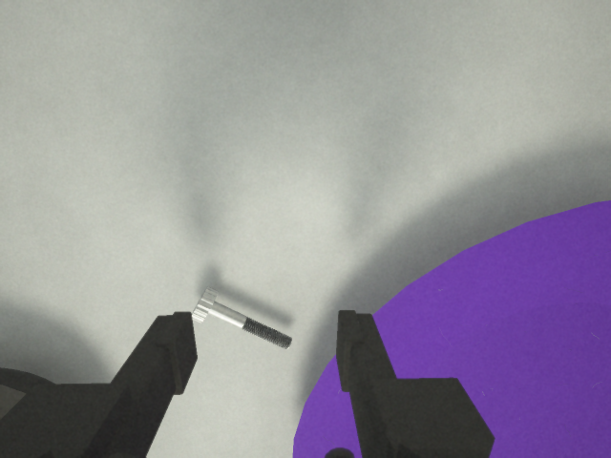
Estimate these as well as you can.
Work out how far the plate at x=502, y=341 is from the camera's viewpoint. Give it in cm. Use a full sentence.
The range from the camera to the plate at x=502, y=341 is 14.7 cm.
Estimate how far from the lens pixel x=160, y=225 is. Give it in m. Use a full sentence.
The camera sees pixel x=160, y=225 at a depth of 0.121 m.
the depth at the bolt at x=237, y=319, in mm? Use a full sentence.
From where the picture was taken, the bolt at x=237, y=319 is about 128 mm away.
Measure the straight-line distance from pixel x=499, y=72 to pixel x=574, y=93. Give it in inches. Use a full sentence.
Measured in 3D, the distance from pixel x=499, y=72 to pixel x=574, y=93 is 1.2 in.
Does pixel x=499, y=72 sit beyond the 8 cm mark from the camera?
Yes
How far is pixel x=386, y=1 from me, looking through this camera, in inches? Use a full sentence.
In this image, the depth of pixel x=386, y=1 is roughly 3.8 in.
